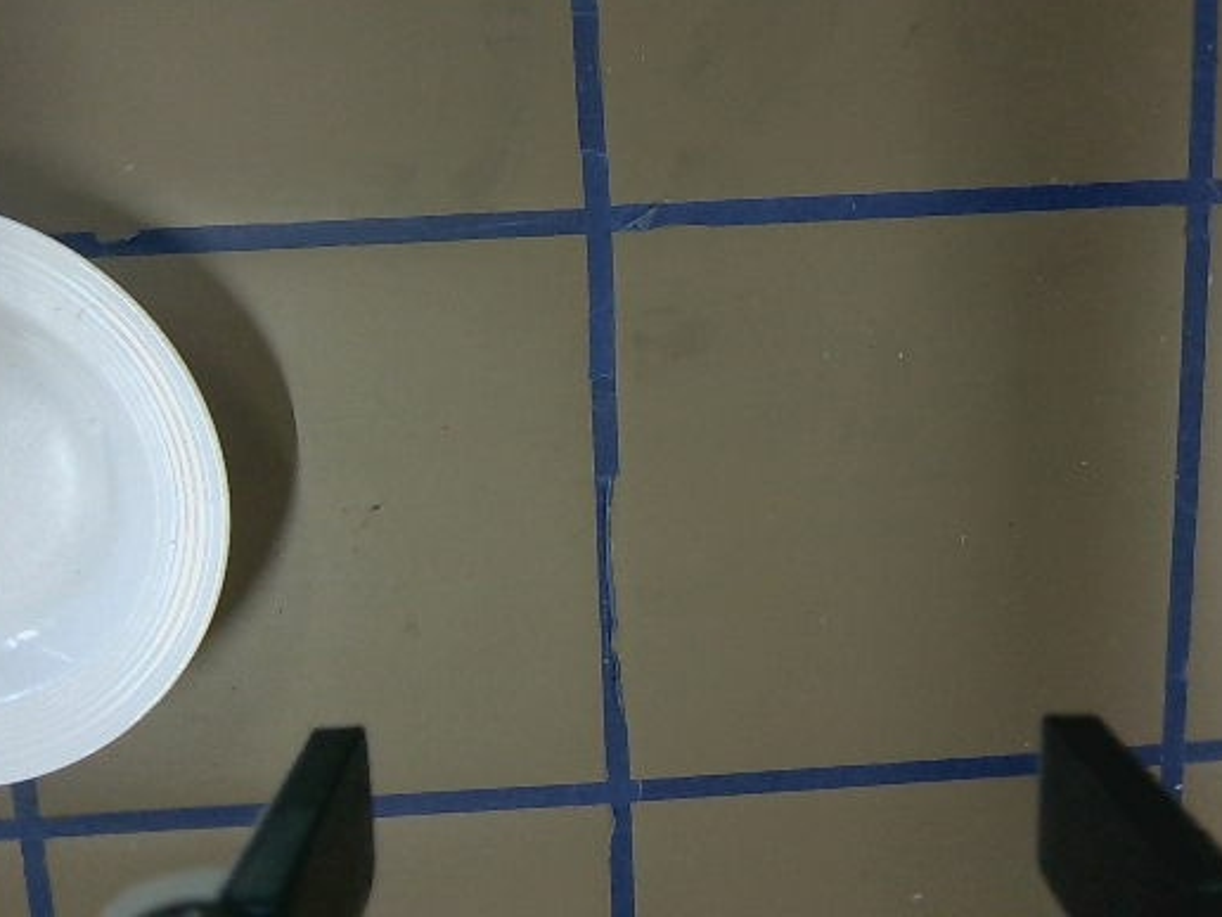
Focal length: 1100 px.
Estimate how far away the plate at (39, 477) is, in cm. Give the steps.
True size ≈ 20.6 cm
Edges: (41, 235), (41, 773)
Apparent size = 773 - 235 = 538 px
Distance = focal length * true size / apparent size = 1100 * 20.6 / 538 = 42.1 cm
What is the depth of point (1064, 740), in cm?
13.8
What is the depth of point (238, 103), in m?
0.41
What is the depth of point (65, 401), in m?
0.42
